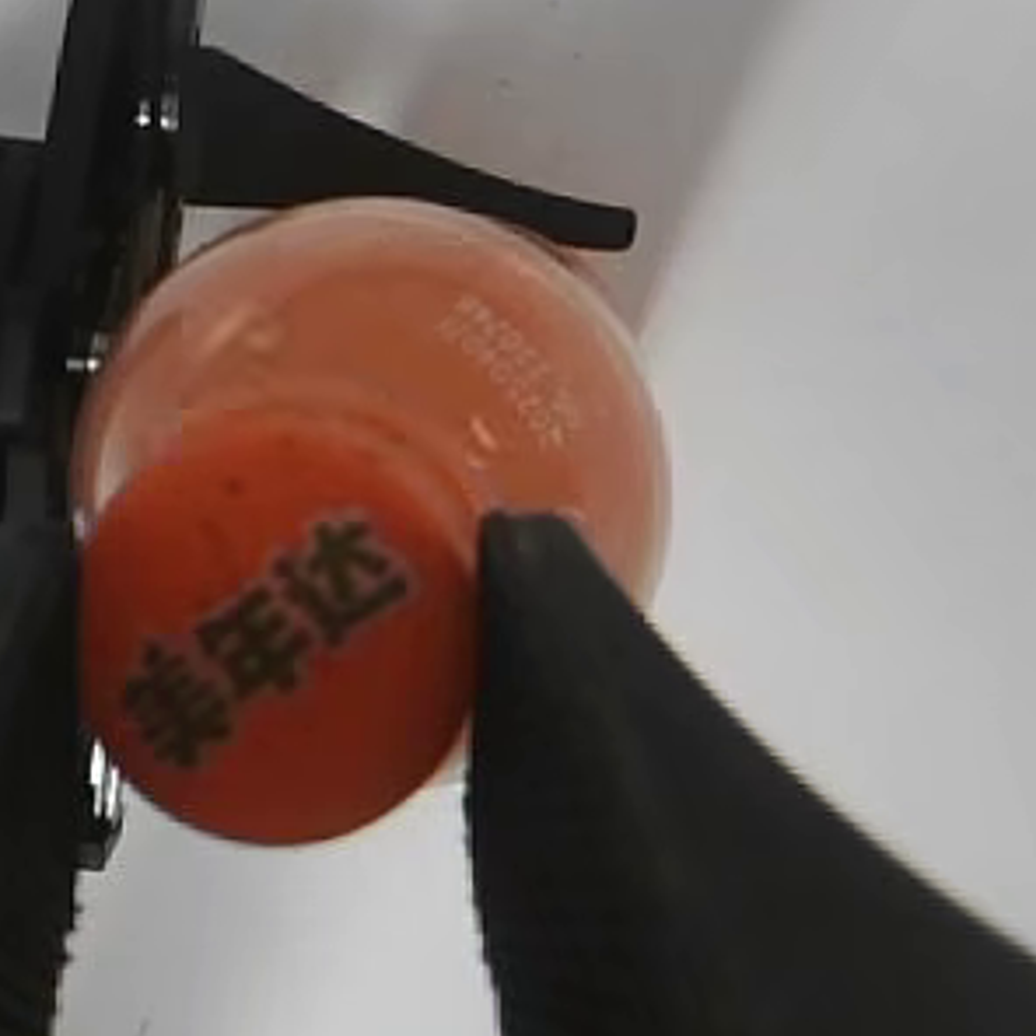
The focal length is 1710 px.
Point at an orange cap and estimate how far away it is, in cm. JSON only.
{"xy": [274, 572], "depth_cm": 11.5}
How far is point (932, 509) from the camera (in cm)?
33.7
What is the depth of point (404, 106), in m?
0.35
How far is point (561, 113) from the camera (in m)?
0.35
